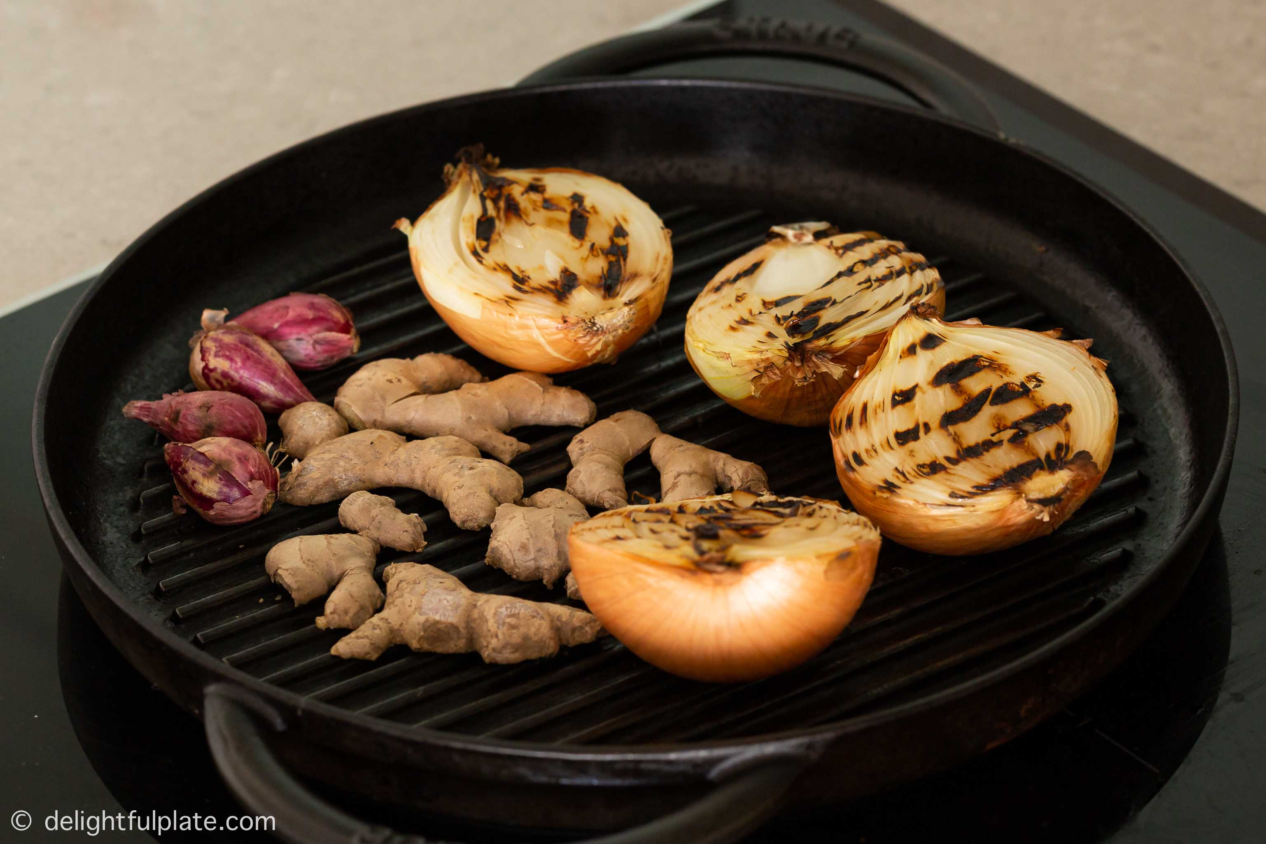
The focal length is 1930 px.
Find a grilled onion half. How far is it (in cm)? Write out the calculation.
Pixel: (724, 581)
Endpoints: (577, 584), (874, 573)
Span in the image = √((874 - 577)² + (584 - 573)²) = 297 px
Physical span ≈ 7.2 cm
Distance = focal length · physical span / span in the image = 1930 · 7.2 / 297 = 46.8 cm
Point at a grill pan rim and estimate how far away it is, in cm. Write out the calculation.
Pixel: (626, 752)
Endpoints: (50, 513), (1228, 451)
Span in the image = √((1228 - 50)² + (513 - 451)²) = 1180 px
Physical span ≈ 28.4 cm
Distance = focal length · physical span / span in the image = 1930 · 28.4 / 1180 = 46.5 cm
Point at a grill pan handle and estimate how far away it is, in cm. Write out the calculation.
Pixel: (777, 45)
Endpoints: (523, 79), (982, 98)
Span in the image = √((982 - 523)² + (98 - 79)²) = 459 px
Physical span ≈ 16.3 cm
Distance = focal length · physical span / span in the image = 1930 · 16.3 / 459 = 68.5 cm
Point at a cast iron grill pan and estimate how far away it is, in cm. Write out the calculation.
Pixel: (607, 677)
Endpoints: (136, 563), (1146, 525)
Span in the image = √((1146 - 136)² + (563 - 525)²) = 1011 px
Physical span ≈ 27.5 cm
Distance = focal length · physical span / span in the image = 1930 · 27.5 / 1011 = 52.5 cm
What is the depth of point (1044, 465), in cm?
50.5
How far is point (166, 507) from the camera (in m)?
0.566
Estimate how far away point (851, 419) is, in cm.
52.8
